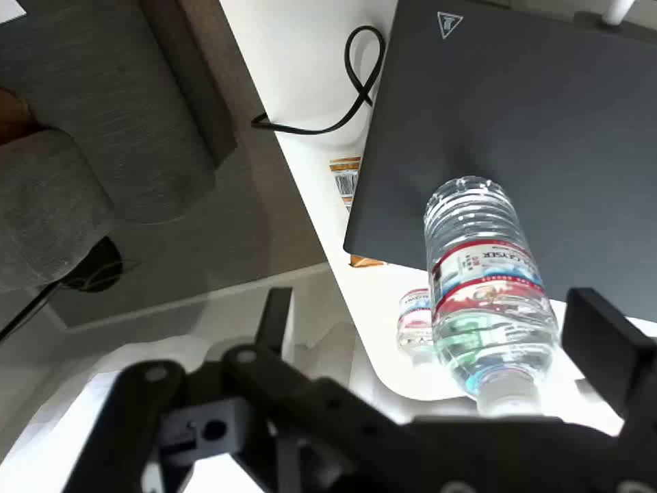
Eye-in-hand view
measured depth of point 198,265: 5.7 feet
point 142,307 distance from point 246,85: 3.2 feet
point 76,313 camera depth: 6.4 feet
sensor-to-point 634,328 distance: 0.4 feet
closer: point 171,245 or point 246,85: Point 246,85
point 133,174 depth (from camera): 3.3 feet
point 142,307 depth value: 6.2 feet
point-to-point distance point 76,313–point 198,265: 1.9 feet
